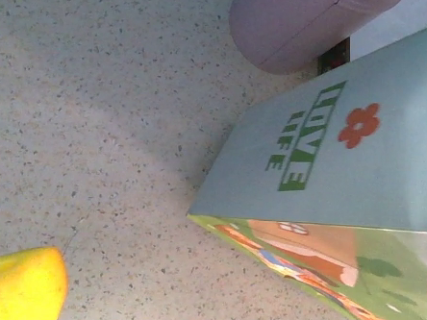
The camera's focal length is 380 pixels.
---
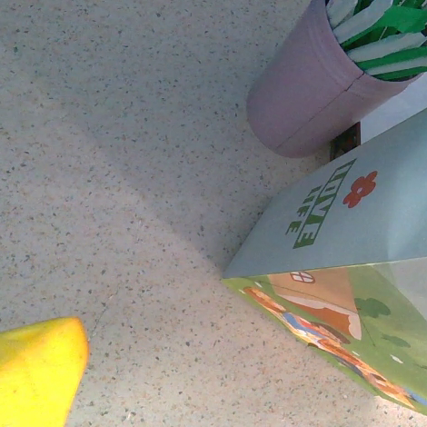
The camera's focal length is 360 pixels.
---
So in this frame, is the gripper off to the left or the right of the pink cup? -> Left
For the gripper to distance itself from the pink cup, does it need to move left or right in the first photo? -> Left
